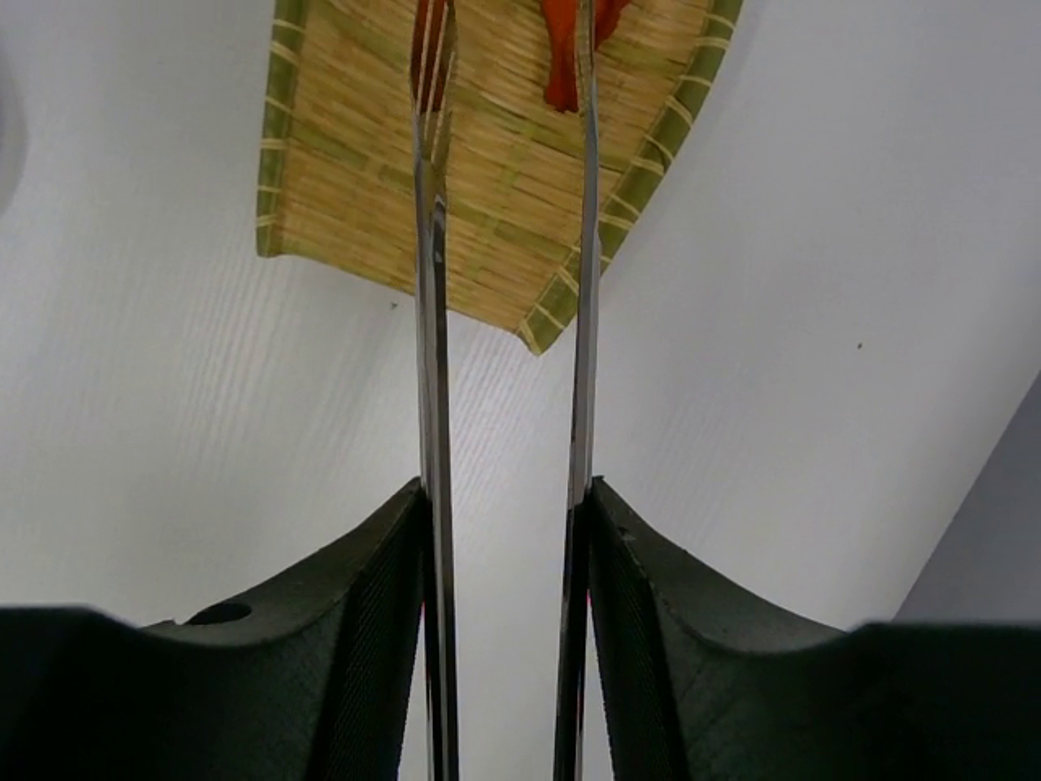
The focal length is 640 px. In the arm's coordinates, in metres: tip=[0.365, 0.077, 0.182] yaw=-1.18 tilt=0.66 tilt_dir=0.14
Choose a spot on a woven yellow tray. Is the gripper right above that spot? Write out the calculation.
Woven yellow tray: pixel (334, 194)
Where the gripper would land: (445, 359)
Gap right in the picture: about -0.045 m
Gap up in the picture: about 0.073 m
Picture right, in the arm's axes = (cos(yaw), sin(yaw)) = (cos(-1.18), sin(-1.18)) = (0.381, -0.925)
Picture up, in the arm's axes = (-sin(yaw), cos(yaw)) = (0.925, 0.381)
Move = gap right * picture right + gap up * picture up = -0.045 * (0.381, -0.925) + 0.073 * (0.925, 0.381) = (0.050, 0.069) m
Goal = tip + move = (0.365, 0.077) + (0.050, 0.069) = (0.415, 0.146) m
Distance to move = sqrt(0.050^2 + 0.069^2) = 0.085 m
Lined up (within 0.02 m)? 0.085 >= 0.02, so no
